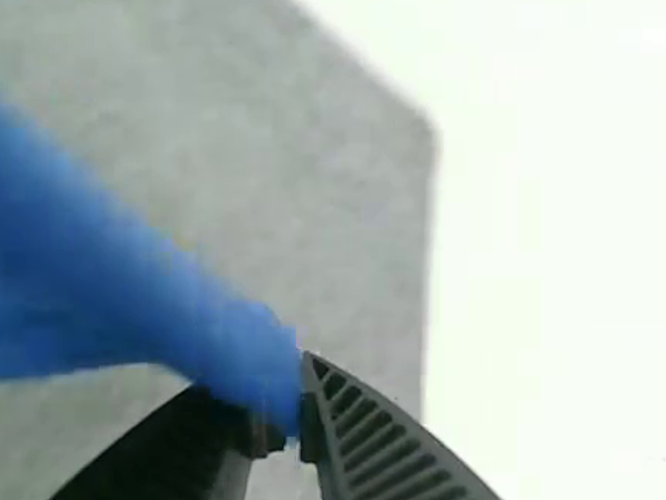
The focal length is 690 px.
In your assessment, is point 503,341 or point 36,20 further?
point 503,341

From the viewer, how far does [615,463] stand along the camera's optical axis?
0.47 metres

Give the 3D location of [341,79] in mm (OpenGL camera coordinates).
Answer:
(7, 135, -551)

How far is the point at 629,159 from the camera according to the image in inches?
20.40

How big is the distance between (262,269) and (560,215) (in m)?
0.25

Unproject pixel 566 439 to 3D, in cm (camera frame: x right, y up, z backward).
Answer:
(16.7, -13.5, -49.6)

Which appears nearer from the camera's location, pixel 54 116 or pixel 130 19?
pixel 54 116

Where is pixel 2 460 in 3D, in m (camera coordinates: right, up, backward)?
(-0.142, -0.090, -0.301)

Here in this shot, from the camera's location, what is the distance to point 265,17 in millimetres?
494

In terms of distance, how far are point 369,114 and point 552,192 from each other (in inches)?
6.30

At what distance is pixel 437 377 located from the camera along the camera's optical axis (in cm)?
57.3

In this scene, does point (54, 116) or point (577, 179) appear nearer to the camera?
point (54, 116)

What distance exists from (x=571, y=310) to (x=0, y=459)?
1.278 ft

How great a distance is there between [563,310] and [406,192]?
164 mm

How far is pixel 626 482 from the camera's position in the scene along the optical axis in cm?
46.6

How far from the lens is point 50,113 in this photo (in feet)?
1.15

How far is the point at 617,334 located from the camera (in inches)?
19.40

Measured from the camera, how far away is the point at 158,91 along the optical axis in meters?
0.41

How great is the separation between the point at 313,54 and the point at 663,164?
10.58 inches

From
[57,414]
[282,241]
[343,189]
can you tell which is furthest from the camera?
[343,189]

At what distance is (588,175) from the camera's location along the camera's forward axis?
0.54 meters

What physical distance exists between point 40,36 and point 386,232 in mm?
296

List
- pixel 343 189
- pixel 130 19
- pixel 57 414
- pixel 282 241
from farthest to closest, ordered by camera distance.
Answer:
1. pixel 343 189
2. pixel 282 241
3. pixel 130 19
4. pixel 57 414
